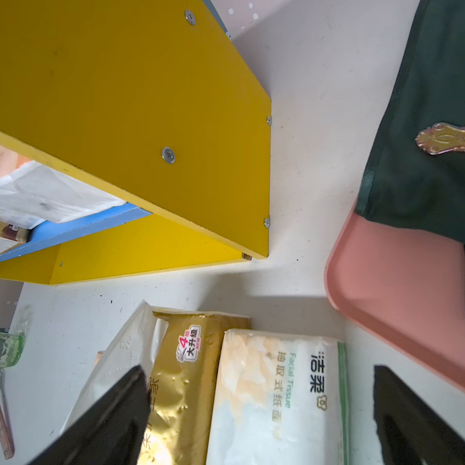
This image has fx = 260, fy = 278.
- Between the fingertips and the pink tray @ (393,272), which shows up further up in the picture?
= the pink tray @ (393,272)
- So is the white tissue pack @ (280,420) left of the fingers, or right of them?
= right
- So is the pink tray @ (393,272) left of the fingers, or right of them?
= right
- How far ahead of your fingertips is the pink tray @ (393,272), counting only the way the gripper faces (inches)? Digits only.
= 4
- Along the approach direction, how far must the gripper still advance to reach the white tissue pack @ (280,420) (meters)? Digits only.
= 0.04
